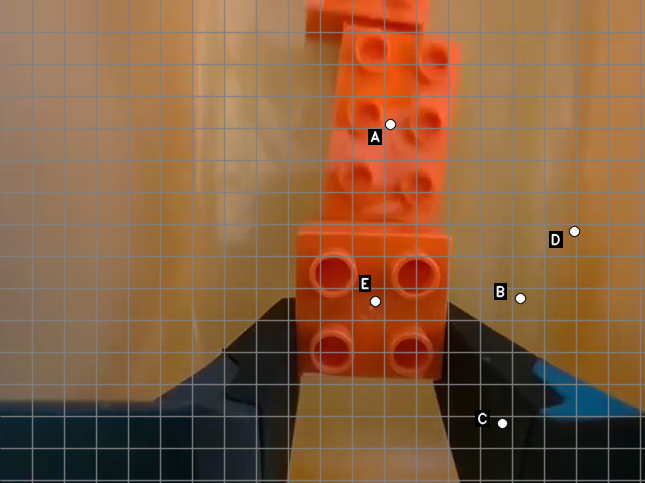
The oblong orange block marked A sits 4 in from the camera.
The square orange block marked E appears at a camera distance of 3 in.
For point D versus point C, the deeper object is point D.
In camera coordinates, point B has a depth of 5 in.
